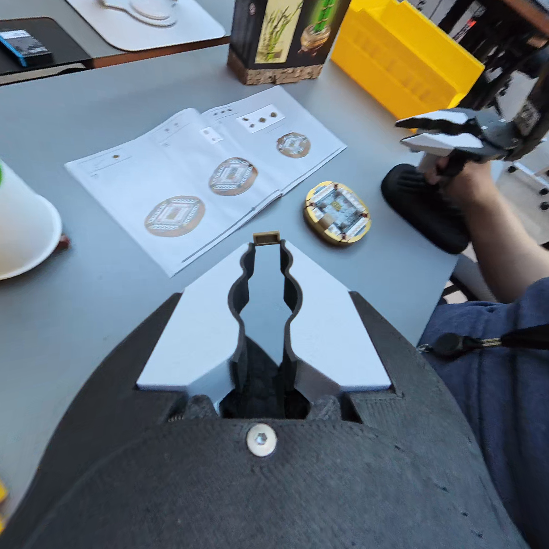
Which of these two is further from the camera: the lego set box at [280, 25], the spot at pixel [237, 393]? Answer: The lego set box at [280, 25]
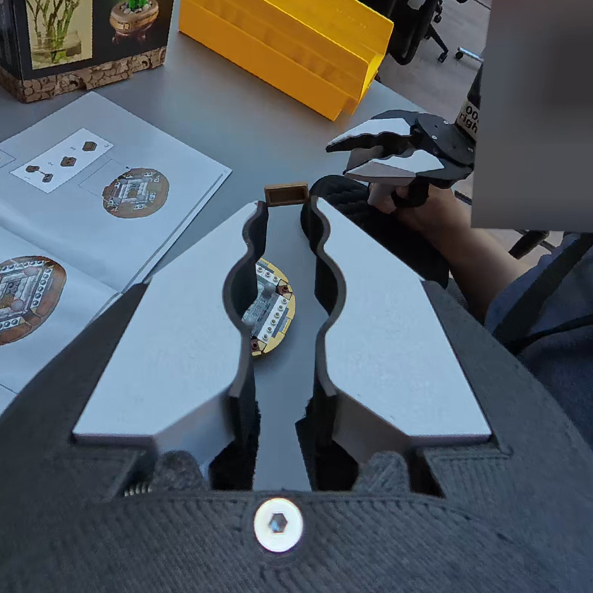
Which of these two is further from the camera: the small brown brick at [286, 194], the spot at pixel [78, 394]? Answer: The small brown brick at [286, 194]
